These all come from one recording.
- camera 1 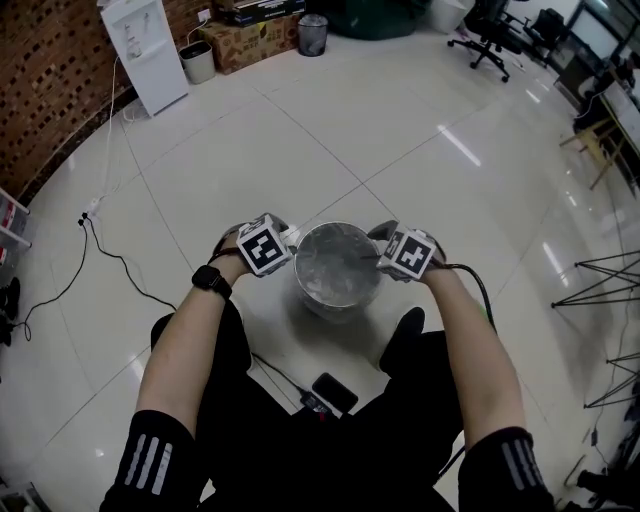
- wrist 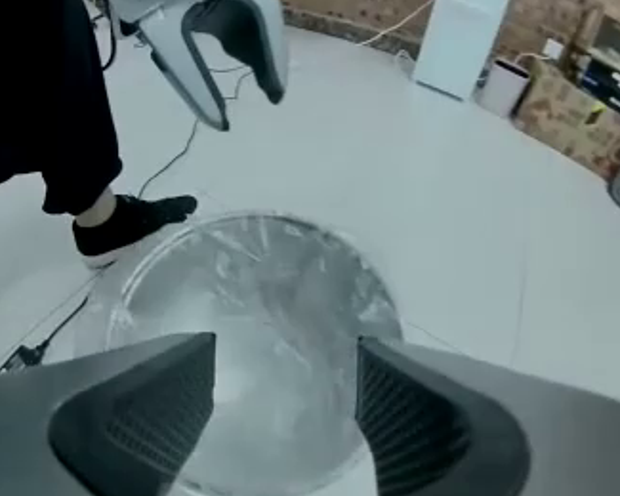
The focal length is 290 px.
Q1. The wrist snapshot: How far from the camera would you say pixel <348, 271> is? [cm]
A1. 29

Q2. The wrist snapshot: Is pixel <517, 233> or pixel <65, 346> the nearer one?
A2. pixel <65, 346>

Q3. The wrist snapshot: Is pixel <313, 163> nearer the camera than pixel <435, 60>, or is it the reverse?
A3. pixel <313, 163>

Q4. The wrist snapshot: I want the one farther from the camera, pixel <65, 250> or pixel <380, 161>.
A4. pixel <380, 161>

